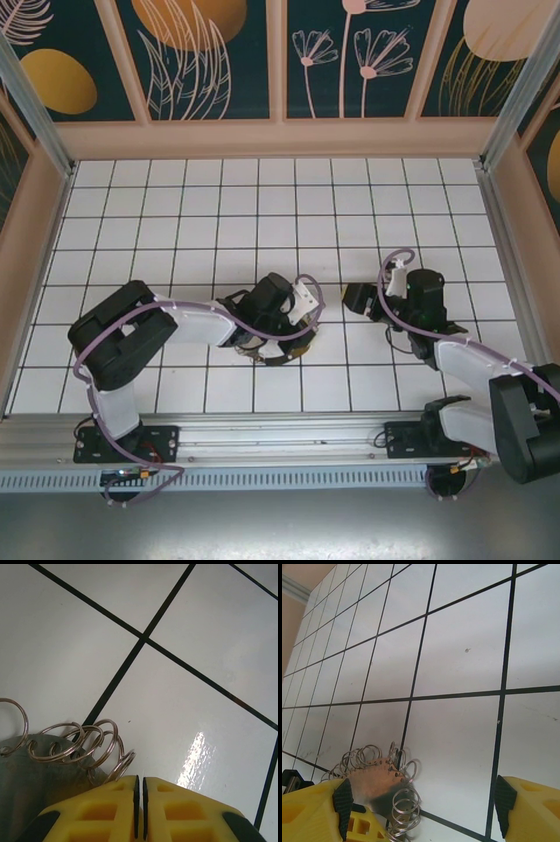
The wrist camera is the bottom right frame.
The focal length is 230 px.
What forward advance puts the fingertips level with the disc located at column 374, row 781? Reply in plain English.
Around 10.9 centimeters forward.
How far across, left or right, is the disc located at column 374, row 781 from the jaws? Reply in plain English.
It comes to 4.7 centimeters left.
